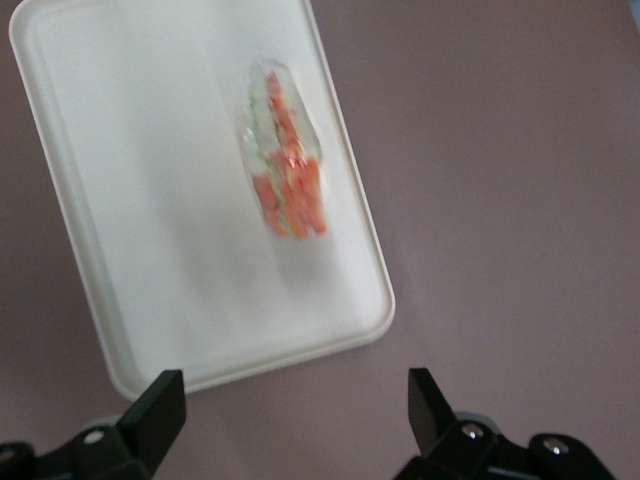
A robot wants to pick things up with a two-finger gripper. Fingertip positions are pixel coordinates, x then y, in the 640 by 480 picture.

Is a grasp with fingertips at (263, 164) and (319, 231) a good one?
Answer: No

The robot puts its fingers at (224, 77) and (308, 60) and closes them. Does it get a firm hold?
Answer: No

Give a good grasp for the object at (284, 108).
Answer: [[241, 198], [332, 186]]

